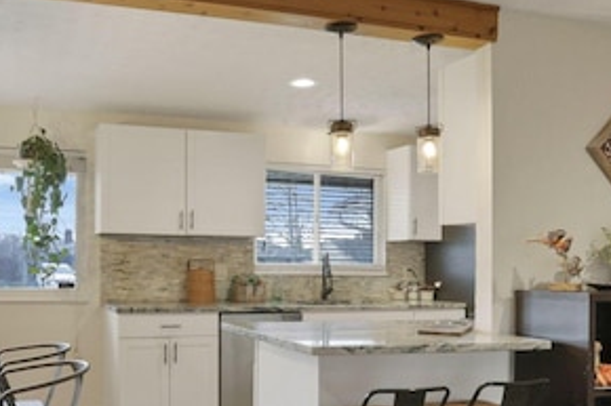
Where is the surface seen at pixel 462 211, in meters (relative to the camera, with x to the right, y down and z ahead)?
(0.69, 0.05, 3.42)

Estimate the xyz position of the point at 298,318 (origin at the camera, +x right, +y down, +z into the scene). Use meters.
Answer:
(-0.06, 0.80, 4.91)

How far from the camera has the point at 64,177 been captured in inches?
181

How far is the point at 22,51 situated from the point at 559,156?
2615mm

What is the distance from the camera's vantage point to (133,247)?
5.11m

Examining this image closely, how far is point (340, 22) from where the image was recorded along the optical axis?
297 cm

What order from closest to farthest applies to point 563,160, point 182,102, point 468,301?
point 563,160
point 182,102
point 468,301

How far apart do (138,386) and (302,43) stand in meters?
2.35

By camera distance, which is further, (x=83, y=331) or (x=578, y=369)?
(x=83, y=331)

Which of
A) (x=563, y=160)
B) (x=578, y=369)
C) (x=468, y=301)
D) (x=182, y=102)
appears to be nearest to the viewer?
(x=578, y=369)

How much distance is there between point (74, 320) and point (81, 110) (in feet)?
4.88

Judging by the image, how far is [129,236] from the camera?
201 inches

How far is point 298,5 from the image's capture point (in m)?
2.88

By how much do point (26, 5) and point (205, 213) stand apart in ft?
7.54

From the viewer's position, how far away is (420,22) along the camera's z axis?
3.12 m

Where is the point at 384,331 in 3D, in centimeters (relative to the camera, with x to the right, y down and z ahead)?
(33, 55, 312)

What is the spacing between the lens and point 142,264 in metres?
5.12

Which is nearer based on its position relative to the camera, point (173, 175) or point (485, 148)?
point (485, 148)

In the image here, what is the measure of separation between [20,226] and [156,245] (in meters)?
0.99

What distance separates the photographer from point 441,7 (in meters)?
3.16

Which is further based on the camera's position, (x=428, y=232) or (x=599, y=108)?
(x=428, y=232)

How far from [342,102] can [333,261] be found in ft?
5.01

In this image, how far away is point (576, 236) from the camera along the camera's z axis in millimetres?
3356
